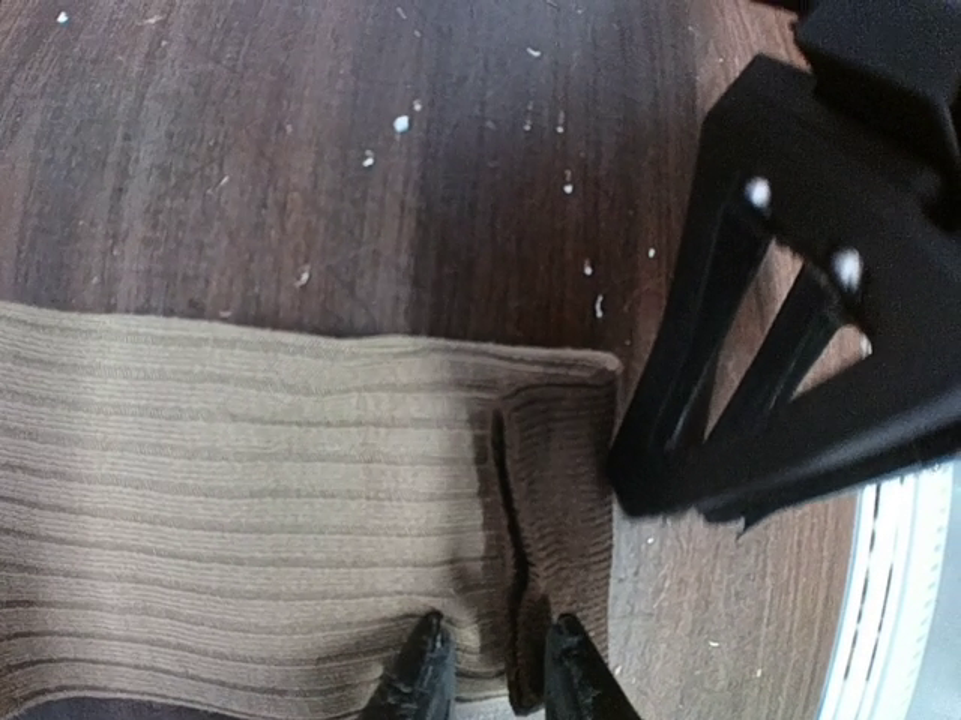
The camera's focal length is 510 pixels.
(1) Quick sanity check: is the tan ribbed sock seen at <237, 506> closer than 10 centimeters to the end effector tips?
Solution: yes
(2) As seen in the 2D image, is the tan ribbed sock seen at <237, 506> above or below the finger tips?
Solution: above
